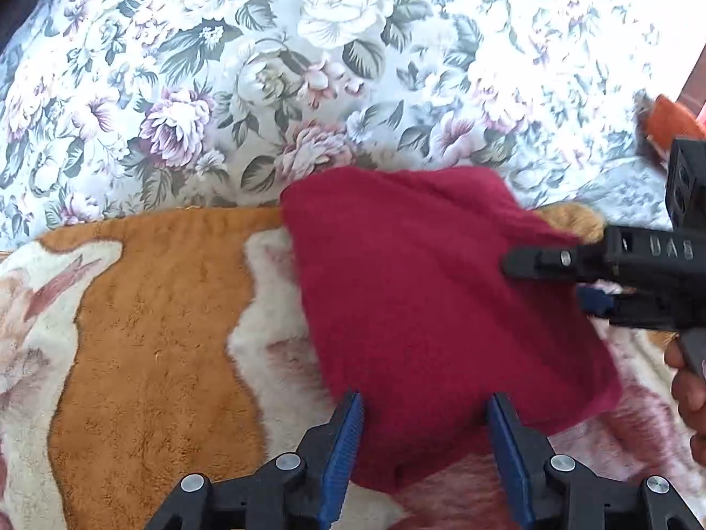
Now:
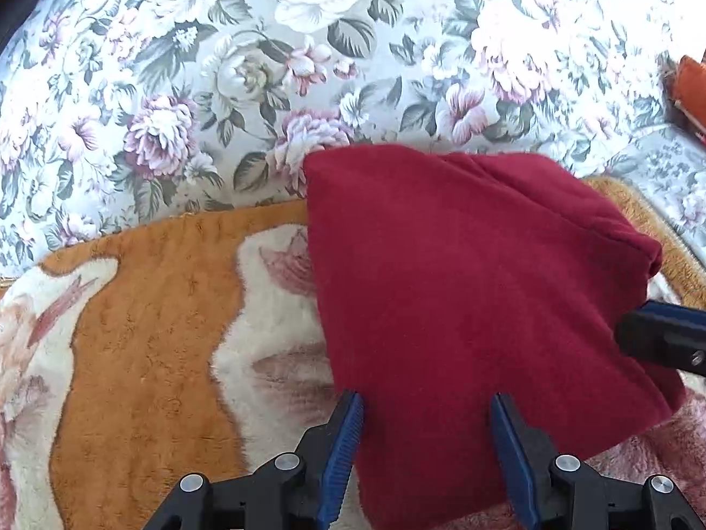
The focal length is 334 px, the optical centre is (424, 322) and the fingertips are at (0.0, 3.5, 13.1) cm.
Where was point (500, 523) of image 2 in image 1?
[487, 487]
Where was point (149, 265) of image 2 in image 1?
[155, 251]
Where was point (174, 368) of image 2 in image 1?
[189, 347]
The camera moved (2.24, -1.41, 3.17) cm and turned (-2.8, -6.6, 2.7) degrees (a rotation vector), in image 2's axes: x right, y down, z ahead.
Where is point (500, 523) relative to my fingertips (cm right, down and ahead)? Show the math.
Same point in image 1: (487, 487)
Lens distortion: too large to triangulate
Depth by eye ≈ 13.7 cm
Right of the camera ≈ 3.7 cm
Down from the camera ≈ 9.7 cm
Offset = (right, down, depth) − fingertips = (3.7, 9.7, 13.7) − (0.0, 3.5, 13.1) = (3.7, 6.2, 0.6) cm
Between the fingers? no
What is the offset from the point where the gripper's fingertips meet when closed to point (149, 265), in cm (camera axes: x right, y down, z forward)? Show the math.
Same point in image 1: (155, 251)
Lens distortion: too large to triangulate
Depth by eye ≈ 20.7 cm
Right of the camera ≈ -23.3 cm
Down from the camera ≈ -4.8 cm
Offset = (right, down, depth) − fingertips = (-23.3, -4.8, 20.7) − (0.0, 3.5, 13.1) = (-23.3, -8.3, 7.6) cm
Between the fingers? no
